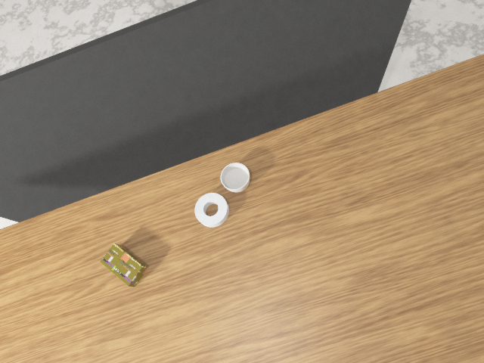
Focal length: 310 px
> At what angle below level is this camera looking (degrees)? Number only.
66
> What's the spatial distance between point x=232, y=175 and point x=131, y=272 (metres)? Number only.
0.28
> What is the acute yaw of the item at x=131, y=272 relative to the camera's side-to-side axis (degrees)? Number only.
35
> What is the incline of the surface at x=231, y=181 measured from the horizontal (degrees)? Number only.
0
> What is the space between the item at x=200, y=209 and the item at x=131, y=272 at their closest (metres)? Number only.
0.14
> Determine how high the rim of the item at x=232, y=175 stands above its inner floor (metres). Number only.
0.02
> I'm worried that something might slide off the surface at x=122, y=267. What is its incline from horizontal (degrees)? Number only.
0
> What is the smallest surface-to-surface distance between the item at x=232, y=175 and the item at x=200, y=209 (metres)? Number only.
0.02
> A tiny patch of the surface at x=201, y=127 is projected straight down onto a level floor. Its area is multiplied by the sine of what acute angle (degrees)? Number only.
0
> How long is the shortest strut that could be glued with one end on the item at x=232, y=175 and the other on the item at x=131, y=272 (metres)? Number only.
0.23
